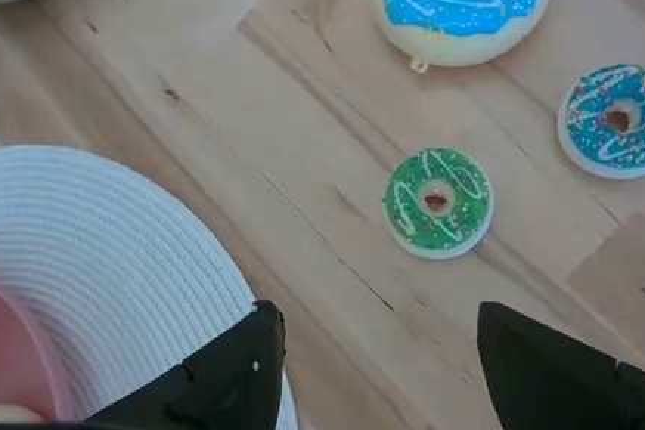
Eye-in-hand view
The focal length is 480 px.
If the image were rotated by four quarter turns, would the tiny green donut seen at 439,200 sit on the right or left? Right
Which border of the frame, left or right, lies furthest from the tiny green donut seen at 439,200? Left
Is the gripper's horizontal pixel coordinate smaller or larger than the tiny blue donut seen at 622,117's, when x is measured from the left edge of the camera image? Smaller
